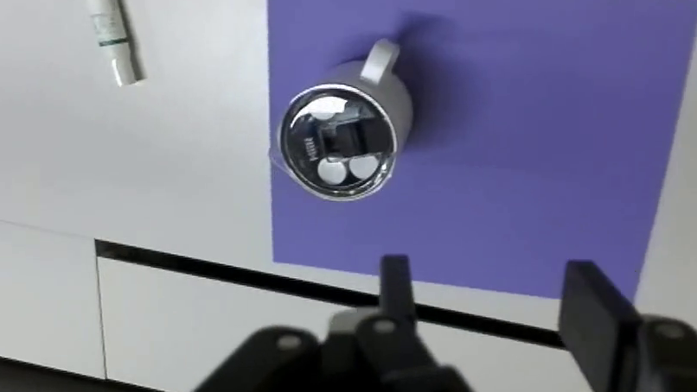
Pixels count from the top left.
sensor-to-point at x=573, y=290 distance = 156 mm.
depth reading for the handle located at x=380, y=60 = 431 mm.
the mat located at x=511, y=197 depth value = 528 mm.
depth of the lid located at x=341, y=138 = 441 mm.
